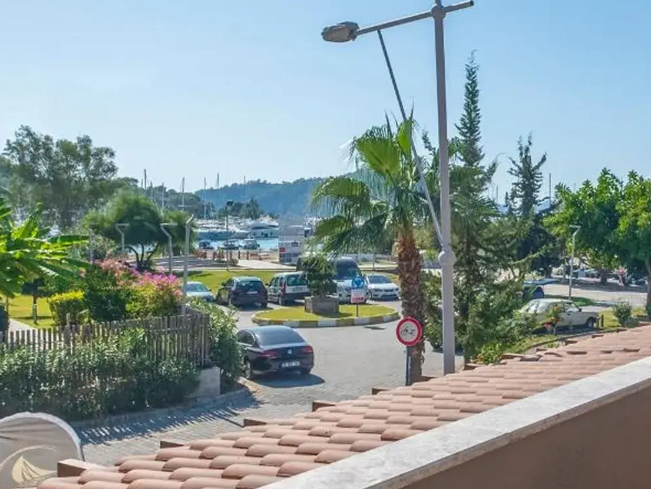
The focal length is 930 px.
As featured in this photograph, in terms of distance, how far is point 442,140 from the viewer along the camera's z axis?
15163 mm

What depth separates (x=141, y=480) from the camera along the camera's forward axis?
2.88 metres

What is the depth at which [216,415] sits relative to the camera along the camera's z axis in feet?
64.5

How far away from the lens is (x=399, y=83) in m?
16.9

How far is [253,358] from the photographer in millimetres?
23553

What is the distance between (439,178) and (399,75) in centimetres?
203

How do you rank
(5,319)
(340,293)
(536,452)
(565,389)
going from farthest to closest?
(340,293)
(5,319)
(565,389)
(536,452)

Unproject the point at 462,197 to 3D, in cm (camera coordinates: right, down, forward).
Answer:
(314, -108, 2130)

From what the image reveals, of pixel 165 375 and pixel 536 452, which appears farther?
pixel 165 375

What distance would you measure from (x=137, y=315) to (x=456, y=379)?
18.3 meters

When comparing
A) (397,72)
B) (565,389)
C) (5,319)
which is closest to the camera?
(565,389)

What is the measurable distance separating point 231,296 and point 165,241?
13246 mm

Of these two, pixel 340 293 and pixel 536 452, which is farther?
pixel 340 293

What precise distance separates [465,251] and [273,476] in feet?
64.4

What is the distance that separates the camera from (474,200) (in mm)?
21931

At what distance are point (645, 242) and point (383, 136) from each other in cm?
2245

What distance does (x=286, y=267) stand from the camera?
218 feet

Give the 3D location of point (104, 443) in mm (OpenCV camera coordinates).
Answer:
(-3934, 3640, 17587)

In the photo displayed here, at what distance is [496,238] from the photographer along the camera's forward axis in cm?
2274

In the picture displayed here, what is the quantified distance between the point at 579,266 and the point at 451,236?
44.6 meters

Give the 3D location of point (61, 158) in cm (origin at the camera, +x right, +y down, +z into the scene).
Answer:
(-1589, -506, 6210)

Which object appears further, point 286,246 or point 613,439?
point 286,246

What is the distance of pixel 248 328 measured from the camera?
83.5 feet
